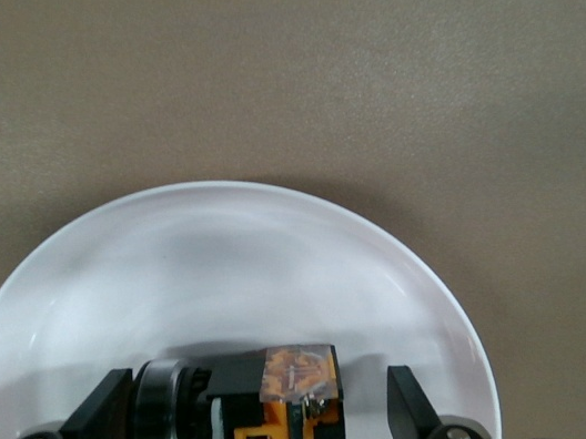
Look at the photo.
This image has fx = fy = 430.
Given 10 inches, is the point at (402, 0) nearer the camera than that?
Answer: yes
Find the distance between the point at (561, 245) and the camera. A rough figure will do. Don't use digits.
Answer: six inches
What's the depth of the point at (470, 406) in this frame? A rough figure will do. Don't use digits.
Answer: six inches
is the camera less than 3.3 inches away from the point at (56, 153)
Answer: no
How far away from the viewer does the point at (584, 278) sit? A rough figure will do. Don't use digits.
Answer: six inches
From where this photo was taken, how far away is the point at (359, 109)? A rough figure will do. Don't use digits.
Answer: six inches
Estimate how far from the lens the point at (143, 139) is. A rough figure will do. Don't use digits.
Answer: six inches
